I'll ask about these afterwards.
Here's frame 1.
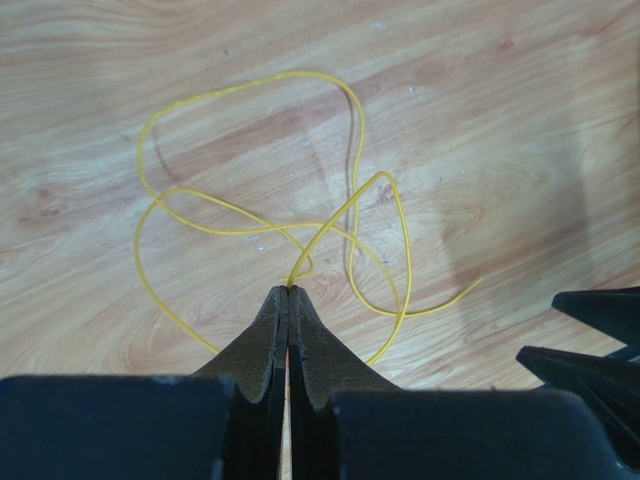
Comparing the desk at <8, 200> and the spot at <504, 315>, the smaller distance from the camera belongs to the desk at <8, 200>.
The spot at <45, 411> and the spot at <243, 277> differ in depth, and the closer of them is the spot at <45, 411>.
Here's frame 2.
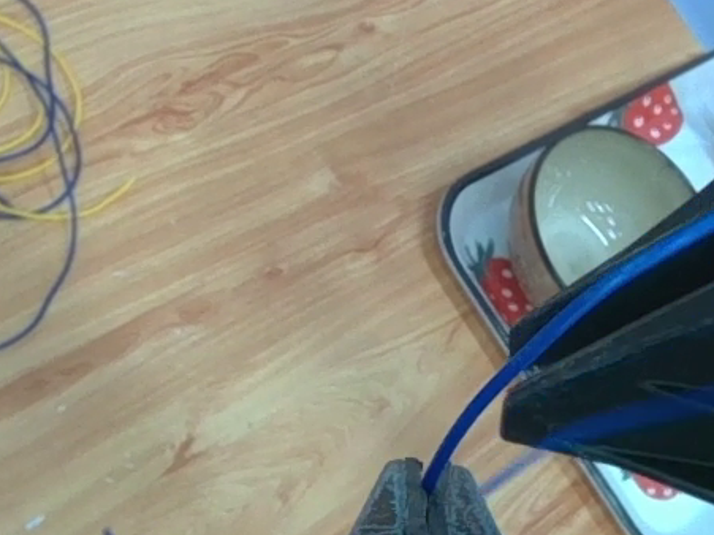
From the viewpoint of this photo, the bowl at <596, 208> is 24.2 inches away.
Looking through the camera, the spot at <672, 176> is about 24.0 inches away.
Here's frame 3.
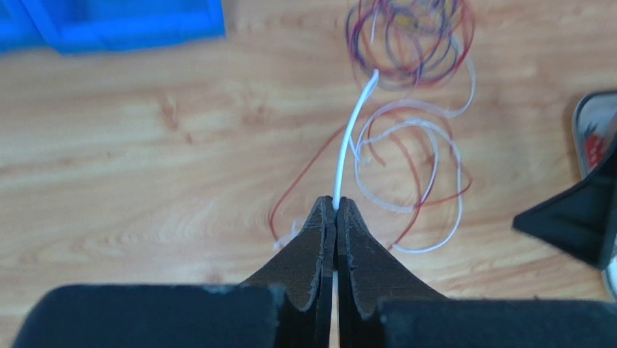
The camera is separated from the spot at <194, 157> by 17.2 inches.
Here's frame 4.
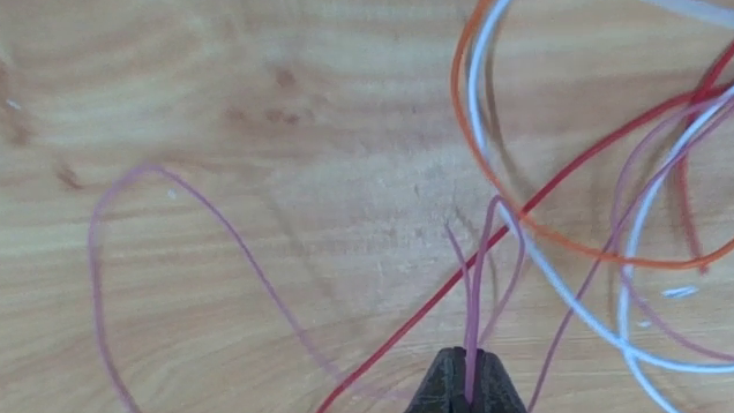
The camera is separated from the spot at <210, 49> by 8.9 inches.
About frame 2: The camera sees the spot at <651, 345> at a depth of 8.6 inches.
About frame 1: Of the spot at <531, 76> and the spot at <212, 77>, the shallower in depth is the spot at <212, 77>.
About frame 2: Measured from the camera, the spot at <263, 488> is 19.9 inches away.
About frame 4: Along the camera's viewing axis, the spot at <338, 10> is 8.4 inches out.
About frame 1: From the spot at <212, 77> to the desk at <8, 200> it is 5.0 inches.
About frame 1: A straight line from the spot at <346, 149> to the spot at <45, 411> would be 9.4 inches long.
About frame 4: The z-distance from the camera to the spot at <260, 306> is 9.3 inches.
